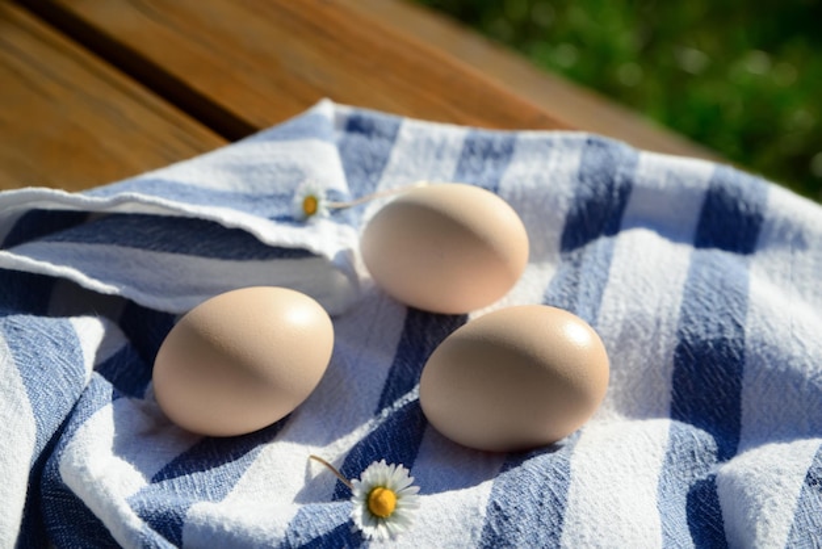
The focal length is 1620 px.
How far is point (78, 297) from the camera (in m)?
0.516
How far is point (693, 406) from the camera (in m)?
0.501
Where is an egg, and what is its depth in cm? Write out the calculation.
Pixel: (515, 378)
Edge pixels: (420, 403), (607, 355)
Apparent span = √((607 - 420)² + (403 - 355)²) = 193 px
True span ≈ 5.6 cm
Distance = focal length · true span / apparent span = 1620 · 5.6 / 193 = 47.0 cm
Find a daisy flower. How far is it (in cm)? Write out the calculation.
Pixel: (381, 499)
Edge pixels: (317, 456), (407, 528)
Apparent span = √((407 - 317)² + (528 - 456)²) = 115 px
True span ≈ 3.2 cm
Distance = focal length · true span / apparent span = 1620 · 3.2 / 115 = 45.1 cm
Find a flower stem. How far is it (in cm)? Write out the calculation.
Pixel: (374, 196)
Edge pixels: (327, 206), (428, 183)
Apparent span = √((428 - 327)² + (206 - 183)²) = 104 px
True span ≈ 3.5 cm
Distance = focal length · true span / apparent span = 1620 · 3.5 / 104 = 54.5 cm
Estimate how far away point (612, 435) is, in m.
0.485
